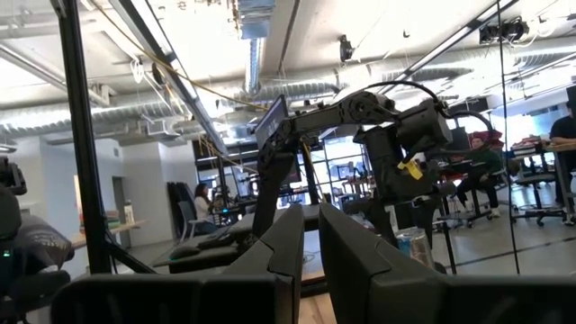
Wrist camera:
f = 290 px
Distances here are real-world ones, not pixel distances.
The straight-line distance between the point at (272,67) and the point at (492,247) is 3.6 m.
The estimated distance from the point at (217,157) to the point at (36,47) is 2.8 m.
The distance between the lens and the point at (463,91) is 5.2 m.
In the comparison between the point at (217,157) and the point at (554,234), the closer to the camera is the point at (554,234).
From where the picture was taken, the point at (272,67) is about 4.3 m away.
The camera's distance to the point at (36,47) comes out to 3.0 m.
